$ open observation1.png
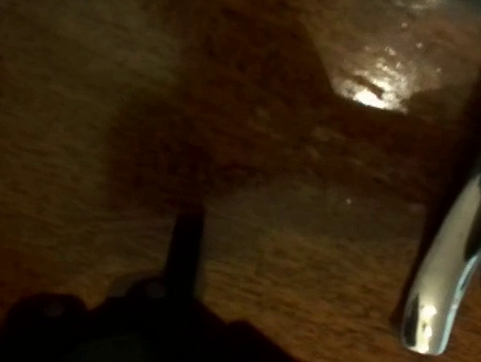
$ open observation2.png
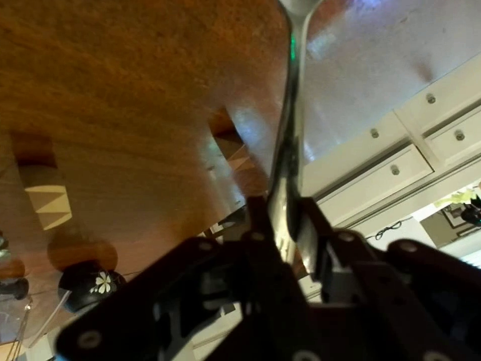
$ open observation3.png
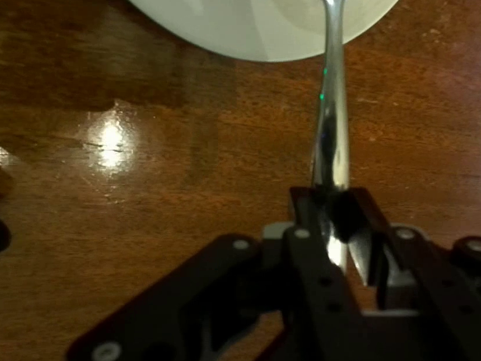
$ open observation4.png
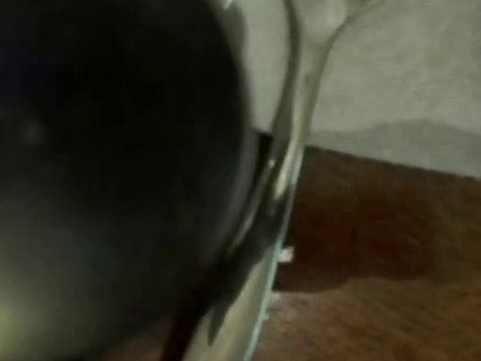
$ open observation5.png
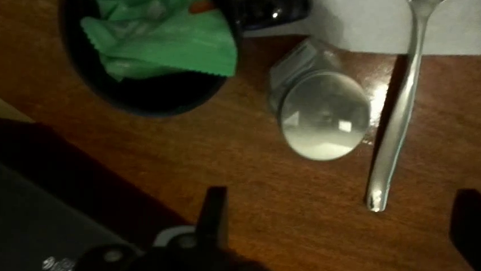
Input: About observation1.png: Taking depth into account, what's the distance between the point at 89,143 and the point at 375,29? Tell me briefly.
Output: Just about 7.8 centimetres.
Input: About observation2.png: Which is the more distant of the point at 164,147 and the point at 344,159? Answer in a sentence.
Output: The more distant is the point at 344,159.
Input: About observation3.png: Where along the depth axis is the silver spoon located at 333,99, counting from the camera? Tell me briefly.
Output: About 16.1 centimetres.
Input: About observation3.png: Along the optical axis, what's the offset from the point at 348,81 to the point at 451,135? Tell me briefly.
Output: Approximately 6.0 centimetres.
